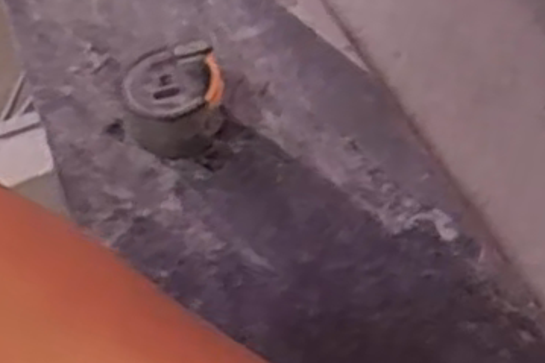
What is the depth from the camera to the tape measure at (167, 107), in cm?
63.6
